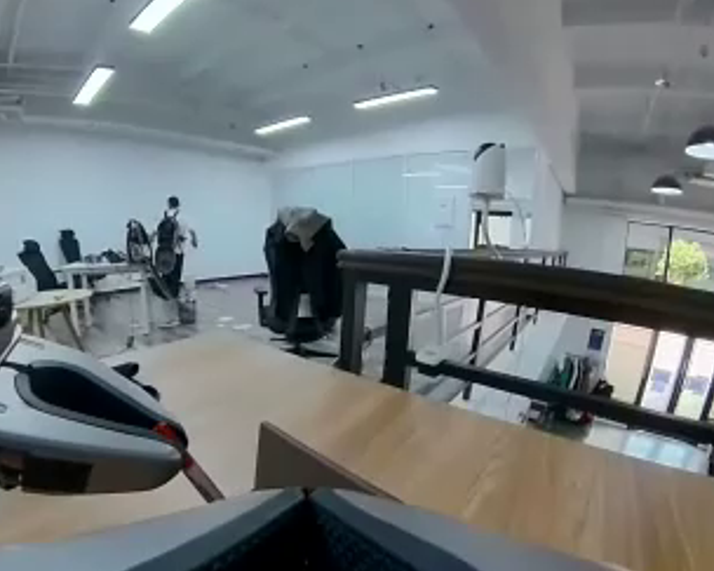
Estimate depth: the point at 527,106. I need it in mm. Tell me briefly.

Along the camera's viewing axis, the point at 527,106 is 2541 mm out.

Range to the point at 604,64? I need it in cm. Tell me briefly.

Looking through the camera, the point at 604,64 is about 353.5 cm away.

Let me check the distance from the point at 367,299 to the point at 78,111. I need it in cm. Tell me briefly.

The 3D distance between the point at 367,299 and the point at 78,111 comes to 562.4 cm.

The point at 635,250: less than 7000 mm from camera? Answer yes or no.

Yes

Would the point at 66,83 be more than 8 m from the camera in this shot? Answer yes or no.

No

